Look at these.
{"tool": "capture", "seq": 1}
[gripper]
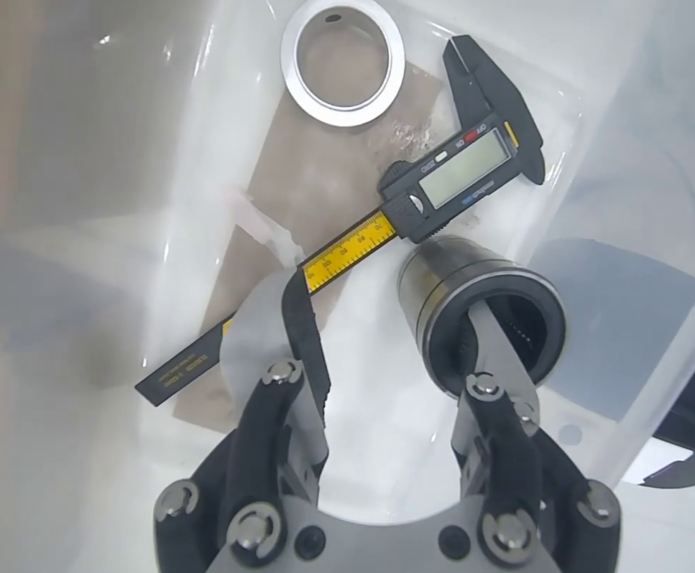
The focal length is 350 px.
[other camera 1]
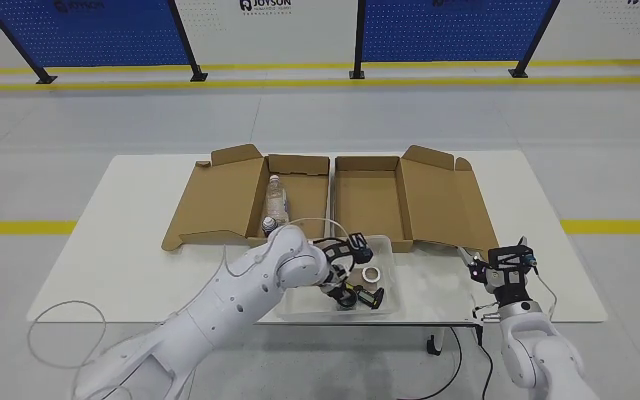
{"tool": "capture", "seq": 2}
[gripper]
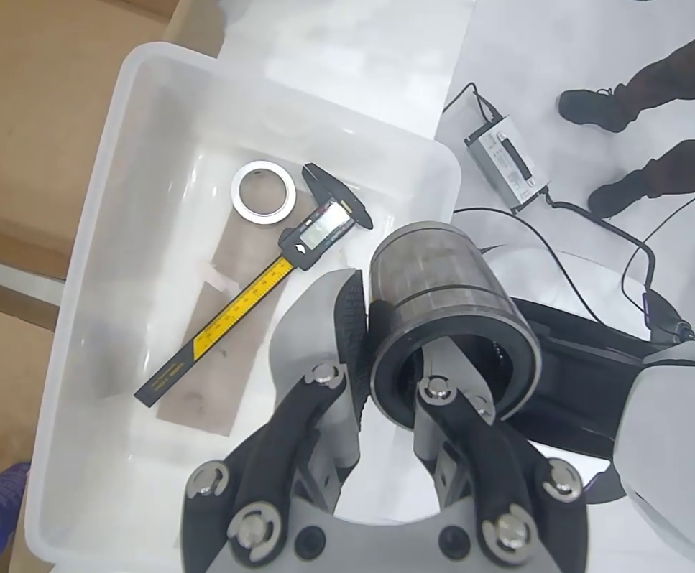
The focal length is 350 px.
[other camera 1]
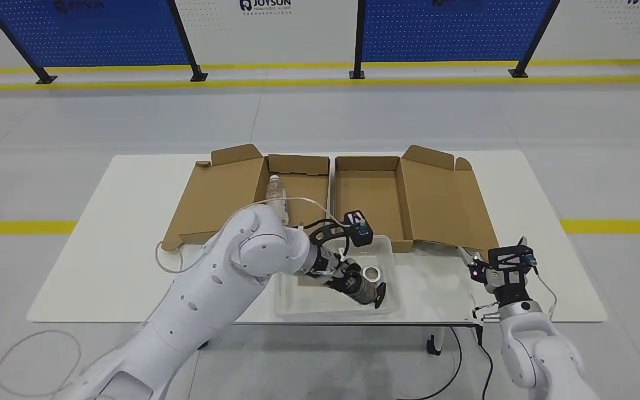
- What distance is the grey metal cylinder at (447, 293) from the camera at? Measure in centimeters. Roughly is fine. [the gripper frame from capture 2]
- about 11 cm
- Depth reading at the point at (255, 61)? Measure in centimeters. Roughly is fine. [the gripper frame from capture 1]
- about 15 cm
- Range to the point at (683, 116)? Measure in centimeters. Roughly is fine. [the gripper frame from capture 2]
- about 115 cm
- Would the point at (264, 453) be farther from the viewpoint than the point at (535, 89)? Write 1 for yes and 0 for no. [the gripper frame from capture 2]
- 0
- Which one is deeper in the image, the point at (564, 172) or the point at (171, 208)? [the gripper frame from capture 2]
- the point at (564, 172)
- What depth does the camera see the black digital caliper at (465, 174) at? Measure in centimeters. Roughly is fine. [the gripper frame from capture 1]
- about 15 cm
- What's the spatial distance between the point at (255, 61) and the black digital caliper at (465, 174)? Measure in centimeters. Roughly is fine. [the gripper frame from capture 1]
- about 10 cm
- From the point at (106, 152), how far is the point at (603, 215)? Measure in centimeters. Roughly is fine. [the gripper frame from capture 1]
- about 20 cm
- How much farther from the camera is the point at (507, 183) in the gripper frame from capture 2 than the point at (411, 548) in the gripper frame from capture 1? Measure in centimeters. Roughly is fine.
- 95 cm
